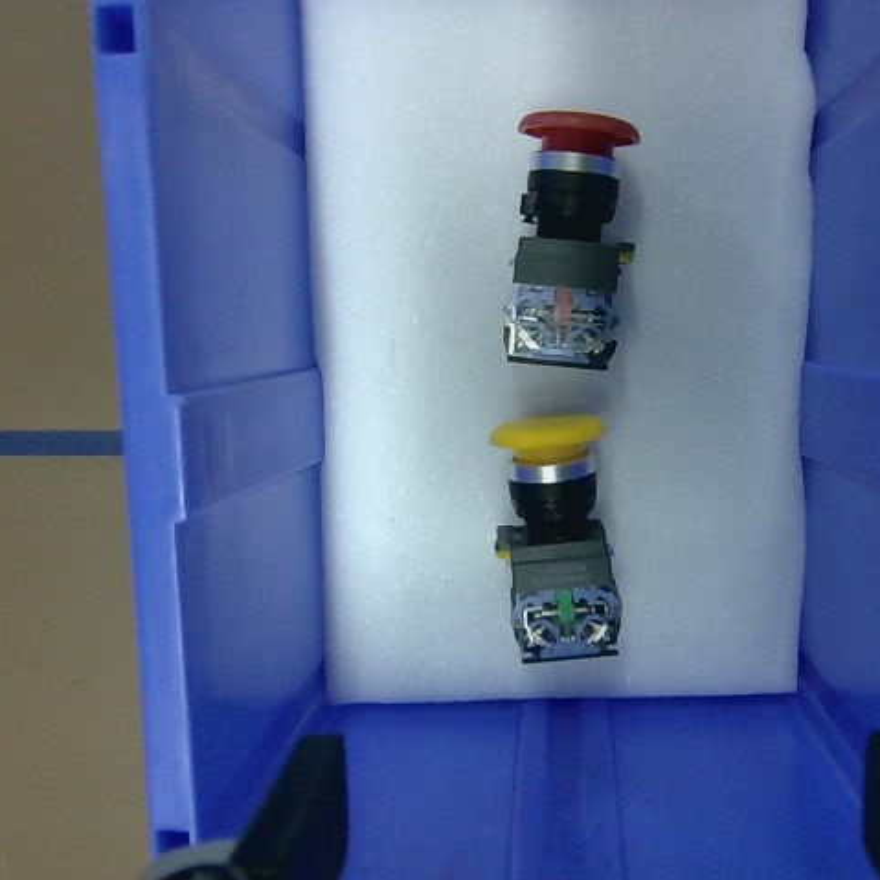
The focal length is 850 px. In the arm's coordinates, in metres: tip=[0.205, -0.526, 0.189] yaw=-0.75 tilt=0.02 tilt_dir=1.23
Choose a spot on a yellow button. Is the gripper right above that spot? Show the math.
Yellow button: at (539, 440)
Spot straight below the gripper: (591, 587)
Error right in the picture ~ -0.015 m
Error up in the picture ~ 0.049 m
Picture right, in the arm's axes = (cos(yaw), sin(yaw)) = (cos(-0.75), sin(-0.75)) = (0.732, -0.682)
Picture up, in the arm's axes = (-sin(yaw), cos(yaw)) = (0.682, 0.732)
Move = error right * picture right + error up * picture up = -0.015 * (0.732, -0.682) + 0.049 * (0.682, 0.732) = (0.022, 0.046) m
New position = tip + move = (0.205, -0.526) + (0.022, 0.046) = (0.227, -0.480) m
Length of the move = sqrt(0.022**2 + 0.046**2) = 0.051 m
Lined up (within 0.02 m)? 0.051 >= 0.02, so no
